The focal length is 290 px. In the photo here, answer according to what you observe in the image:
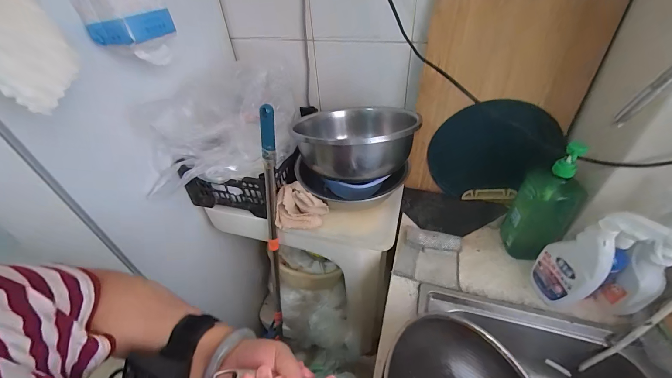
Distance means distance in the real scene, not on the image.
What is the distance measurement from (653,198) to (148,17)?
0.921 meters

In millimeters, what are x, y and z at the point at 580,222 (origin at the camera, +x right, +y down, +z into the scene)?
(483, 66, 577)

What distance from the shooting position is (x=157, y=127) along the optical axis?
0.607 metres

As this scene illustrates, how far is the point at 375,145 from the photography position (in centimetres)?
53.5

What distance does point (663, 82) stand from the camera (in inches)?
11.99

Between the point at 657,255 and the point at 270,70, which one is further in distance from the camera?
the point at 270,70

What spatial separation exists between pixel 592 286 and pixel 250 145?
0.718 meters

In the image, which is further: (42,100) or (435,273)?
(435,273)

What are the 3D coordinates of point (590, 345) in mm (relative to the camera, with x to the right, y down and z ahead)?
(490, 300, 563)

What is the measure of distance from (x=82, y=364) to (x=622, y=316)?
878mm

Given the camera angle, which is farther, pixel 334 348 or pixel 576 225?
pixel 334 348

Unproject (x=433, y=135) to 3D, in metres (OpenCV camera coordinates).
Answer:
(0.257, -0.140, 0.771)

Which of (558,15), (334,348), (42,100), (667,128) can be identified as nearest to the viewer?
(42,100)

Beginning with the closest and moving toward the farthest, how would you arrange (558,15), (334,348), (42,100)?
(42,100) < (558,15) < (334,348)

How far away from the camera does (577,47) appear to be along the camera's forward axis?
0.584 meters

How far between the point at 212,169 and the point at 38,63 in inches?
12.64

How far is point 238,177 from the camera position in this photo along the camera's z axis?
65.9 centimetres

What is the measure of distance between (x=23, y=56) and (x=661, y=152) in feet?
2.910

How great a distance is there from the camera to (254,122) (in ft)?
2.212

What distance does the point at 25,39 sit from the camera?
320mm

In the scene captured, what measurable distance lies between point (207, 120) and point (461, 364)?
2.303ft

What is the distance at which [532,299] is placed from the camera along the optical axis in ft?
2.051

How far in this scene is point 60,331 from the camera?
11.15 inches
